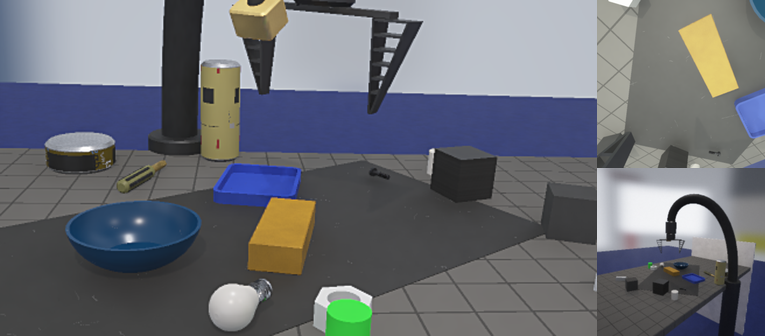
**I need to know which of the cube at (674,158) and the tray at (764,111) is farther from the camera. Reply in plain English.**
The cube, by depth.

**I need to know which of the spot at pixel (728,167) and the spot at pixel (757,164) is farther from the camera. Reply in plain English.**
The spot at pixel (757,164), by depth.

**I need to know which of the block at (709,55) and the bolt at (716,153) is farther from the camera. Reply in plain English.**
The bolt, by depth.

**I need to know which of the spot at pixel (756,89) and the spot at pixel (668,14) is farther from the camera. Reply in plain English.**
The spot at pixel (756,89), by depth.

